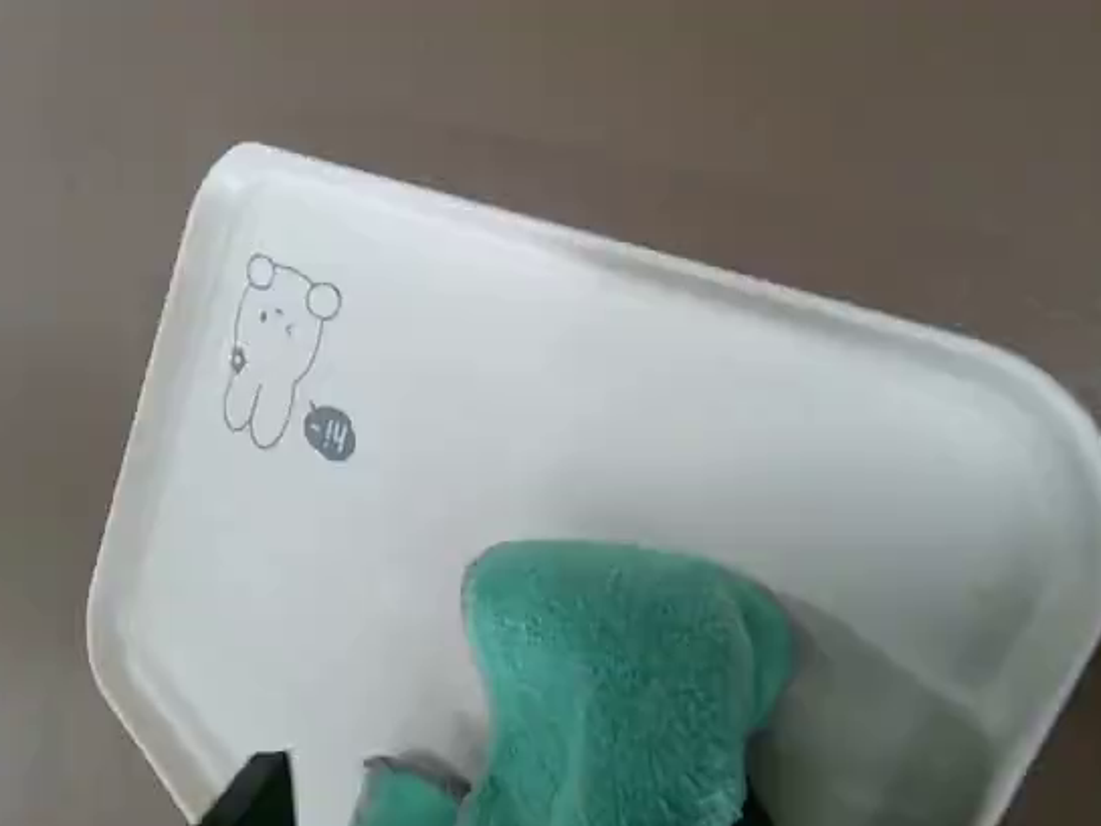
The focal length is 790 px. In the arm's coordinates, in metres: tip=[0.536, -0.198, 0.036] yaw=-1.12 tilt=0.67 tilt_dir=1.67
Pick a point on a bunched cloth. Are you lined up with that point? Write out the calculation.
Bunched cloth: at (605, 748)
Spot straight below the gripper: (520, 755)
Gap right in the picture: about 0.029 m
Gap up in the picture: about 0.008 m
Picture right, in the arm's axes = (cos(yaw), sin(yaw)) = (cos(-1.12), sin(-1.12)) = (0.436, -0.900)
Picture up, in the arm's axes = (-sin(yaw), cos(yaw)) = (0.900, 0.436)
Move = gap right * picture right + gap up * picture up = 0.029 * (0.436, -0.900) + 0.008 * (0.900, 0.436) = (0.020, -0.023) m
Goal = tip + move = (0.536, -0.198) + (0.020, -0.023) = (0.556, -0.221) m
Distance to move = sqrt(0.020^2 + (-0.023)^2) = 0.030 m
Lined up (within 0.02 m)? 0.030 >= 0.02, so no
